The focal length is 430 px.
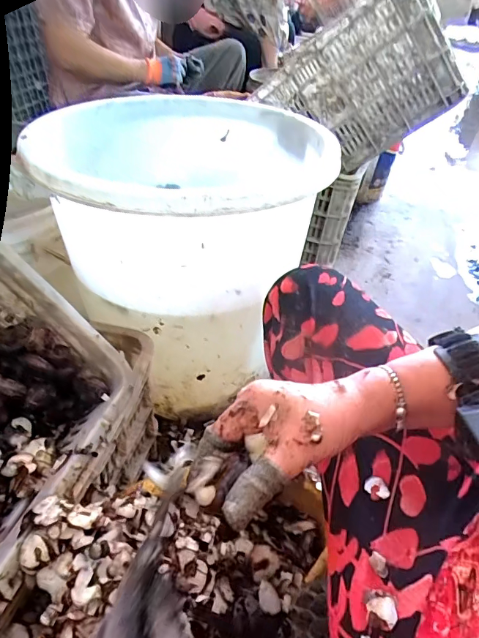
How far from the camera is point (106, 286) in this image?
2.079ft

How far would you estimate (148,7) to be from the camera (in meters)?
1.794

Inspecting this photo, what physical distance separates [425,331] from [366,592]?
0.964 meters

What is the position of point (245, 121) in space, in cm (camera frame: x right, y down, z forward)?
(1.2, -38.1, 82.3)

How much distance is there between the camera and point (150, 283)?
1.956ft

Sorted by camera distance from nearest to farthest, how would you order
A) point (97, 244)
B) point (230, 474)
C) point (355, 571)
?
point (230, 474), point (355, 571), point (97, 244)

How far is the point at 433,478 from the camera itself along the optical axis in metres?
0.347

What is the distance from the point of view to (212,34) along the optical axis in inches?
79.91

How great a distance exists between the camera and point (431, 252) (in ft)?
4.801

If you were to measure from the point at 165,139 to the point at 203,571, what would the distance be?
0.778m

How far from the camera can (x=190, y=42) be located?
1.972 metres

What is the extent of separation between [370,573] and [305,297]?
0.261 metres

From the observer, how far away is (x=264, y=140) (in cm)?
82.8

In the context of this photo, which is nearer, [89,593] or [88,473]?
[89,593]

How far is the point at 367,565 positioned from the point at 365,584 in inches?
0.48

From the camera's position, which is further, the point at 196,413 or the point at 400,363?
the point at 196,413

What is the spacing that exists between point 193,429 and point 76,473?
14.99 inches

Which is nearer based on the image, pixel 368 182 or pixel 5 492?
pixel 5 492

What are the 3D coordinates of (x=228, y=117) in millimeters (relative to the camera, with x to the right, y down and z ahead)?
(-22, -395, 834)

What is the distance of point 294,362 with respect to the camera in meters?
0.456

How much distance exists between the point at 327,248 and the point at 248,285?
0.678 m

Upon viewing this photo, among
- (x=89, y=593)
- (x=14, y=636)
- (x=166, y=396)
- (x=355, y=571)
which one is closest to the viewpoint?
(x=355, y=571)

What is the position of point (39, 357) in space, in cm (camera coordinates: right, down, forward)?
(-23.3, 4.5, 49.8)
